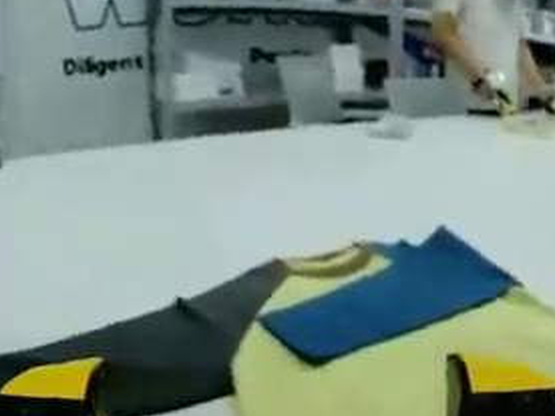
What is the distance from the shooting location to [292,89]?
2121 mm

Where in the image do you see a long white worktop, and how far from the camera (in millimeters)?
(131, 230), 605 millimeters

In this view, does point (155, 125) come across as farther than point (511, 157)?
Yes

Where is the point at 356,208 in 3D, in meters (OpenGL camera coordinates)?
(0.131, -0.001, -0.698)

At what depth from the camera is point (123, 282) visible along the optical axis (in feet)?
1.558

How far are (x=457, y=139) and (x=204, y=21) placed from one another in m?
2.031

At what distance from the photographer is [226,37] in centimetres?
271.3

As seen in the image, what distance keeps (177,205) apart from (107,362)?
1.274ft

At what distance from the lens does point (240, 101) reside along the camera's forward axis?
229.0 cm

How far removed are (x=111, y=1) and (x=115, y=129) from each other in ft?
2.734

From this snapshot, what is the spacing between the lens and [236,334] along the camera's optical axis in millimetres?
388

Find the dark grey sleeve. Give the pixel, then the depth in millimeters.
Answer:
(155, 360), 347 millimeters

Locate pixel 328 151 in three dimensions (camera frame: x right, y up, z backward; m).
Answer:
(0.126, 0.137, -1.037)

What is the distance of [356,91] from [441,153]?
1.712 metres

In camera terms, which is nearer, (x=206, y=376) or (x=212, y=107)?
(x=206, y=376)

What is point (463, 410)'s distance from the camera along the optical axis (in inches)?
3.21

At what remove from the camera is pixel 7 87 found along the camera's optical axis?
219.4 centimetres

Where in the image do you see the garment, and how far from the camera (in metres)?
[433, 390], 0.313 metres

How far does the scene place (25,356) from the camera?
33.1 cm

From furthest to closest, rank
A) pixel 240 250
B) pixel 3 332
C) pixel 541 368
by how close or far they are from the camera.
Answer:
pixel 240 250 > pixel 3 332 > pixel 541 368
